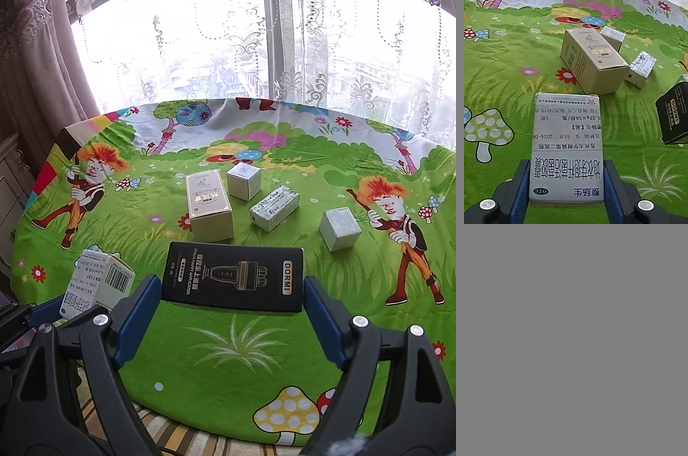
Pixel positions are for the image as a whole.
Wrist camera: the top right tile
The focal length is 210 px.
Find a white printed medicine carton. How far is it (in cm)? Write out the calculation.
Pixel: (569, 147)
Edges: (531, 147), (602, 148)
Apparent size = √((602 - 531)² + (148 - 147)²) = 71 px
Actual size ≈ 3.9 cm
Distance = focal length · actual size / apparent size = 210 · 3.9 / 71 = 11.5 cm
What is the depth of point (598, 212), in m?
0.192
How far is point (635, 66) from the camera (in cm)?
31.0
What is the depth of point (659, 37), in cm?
44.9
